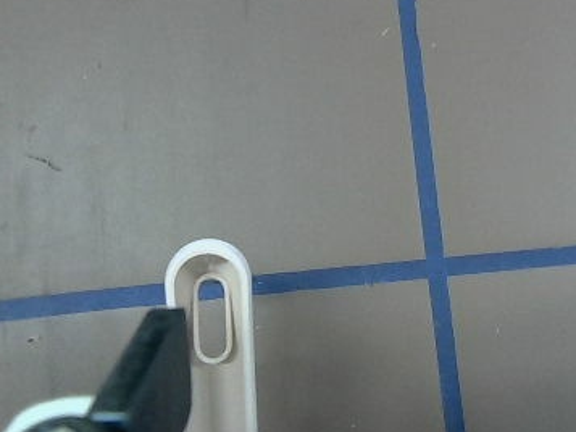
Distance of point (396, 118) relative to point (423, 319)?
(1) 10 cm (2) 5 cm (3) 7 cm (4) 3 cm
1
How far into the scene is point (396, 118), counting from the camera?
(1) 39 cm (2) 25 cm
1
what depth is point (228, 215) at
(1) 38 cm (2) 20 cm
1
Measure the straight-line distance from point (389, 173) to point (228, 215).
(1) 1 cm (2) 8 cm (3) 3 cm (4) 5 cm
2
